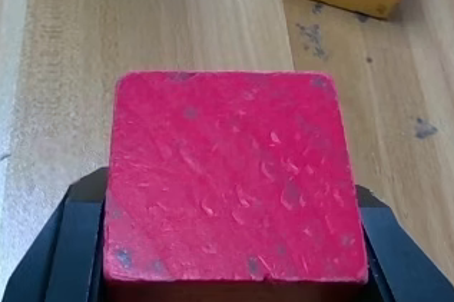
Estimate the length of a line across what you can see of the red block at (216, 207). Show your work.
Physical size ~ 4.1 cm
Edge pixels: (107, 207), (357, 209)
Size in pixels = sqrt((357 - 107)**2 + (209 - 207)**2) = 250 px
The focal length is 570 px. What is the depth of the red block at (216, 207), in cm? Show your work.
Distance = focal length * physical size / size in pixels = 570 * 4.1 / 250 = 9.3 cm
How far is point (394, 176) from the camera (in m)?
0.153
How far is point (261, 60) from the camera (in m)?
0.170
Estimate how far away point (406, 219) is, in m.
0.148
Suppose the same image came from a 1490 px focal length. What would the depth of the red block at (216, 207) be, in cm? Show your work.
Distance = focal length * physical size / size in pixels = 1490 * 4.1 / 250 = 24.4 cm
